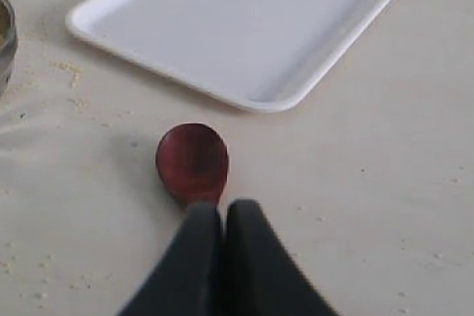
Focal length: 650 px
Do you know how far the fingertips are from the tray near [244, 7] in metres? Digits only. 0.431
